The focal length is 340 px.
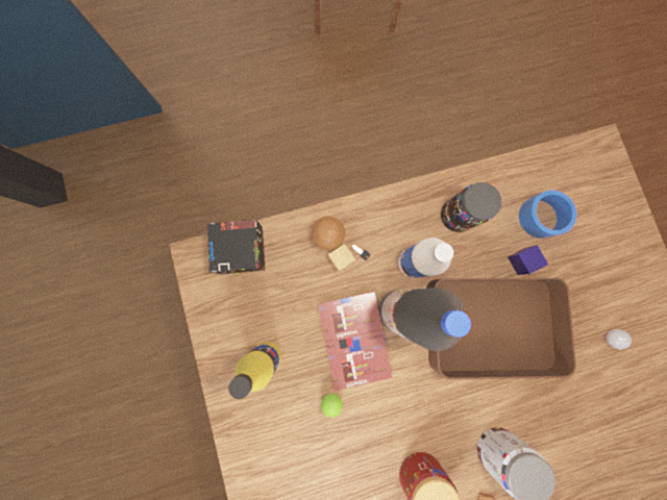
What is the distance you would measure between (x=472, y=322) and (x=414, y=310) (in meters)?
0.309

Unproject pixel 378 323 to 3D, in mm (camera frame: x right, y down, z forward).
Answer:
(93, 151, 696)

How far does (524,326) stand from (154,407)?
4.997 feet

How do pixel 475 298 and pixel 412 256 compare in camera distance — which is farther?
pixel 475 298

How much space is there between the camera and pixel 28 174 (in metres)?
1.402

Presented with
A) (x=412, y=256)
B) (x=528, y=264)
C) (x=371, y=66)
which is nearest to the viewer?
(x=412, y=256)

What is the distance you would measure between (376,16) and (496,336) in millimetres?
1772

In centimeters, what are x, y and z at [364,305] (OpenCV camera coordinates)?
(6.4, 11.5, 70.0)

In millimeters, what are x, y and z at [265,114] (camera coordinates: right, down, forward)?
(-340, -677, 1687)

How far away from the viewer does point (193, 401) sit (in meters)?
1.503

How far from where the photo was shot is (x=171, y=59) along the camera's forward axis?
1.708 meters

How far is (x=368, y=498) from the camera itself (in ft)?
2.171

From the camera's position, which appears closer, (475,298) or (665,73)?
(475,298)

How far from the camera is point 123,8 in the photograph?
1736 mm

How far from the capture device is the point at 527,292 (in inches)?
28.37

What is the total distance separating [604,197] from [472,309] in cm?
40.0

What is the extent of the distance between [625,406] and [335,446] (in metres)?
0.605

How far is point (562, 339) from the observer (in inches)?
26.88

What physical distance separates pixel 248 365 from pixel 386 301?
0.277 meters

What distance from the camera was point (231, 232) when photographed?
646mm

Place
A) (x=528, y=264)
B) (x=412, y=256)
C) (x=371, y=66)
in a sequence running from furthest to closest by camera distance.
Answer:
(x=371, y=66)
(x=528, y=264)
(x=412, y=256)

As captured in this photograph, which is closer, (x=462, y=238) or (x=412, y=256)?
(x=412, y=256)

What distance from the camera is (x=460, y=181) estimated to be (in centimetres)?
75.1
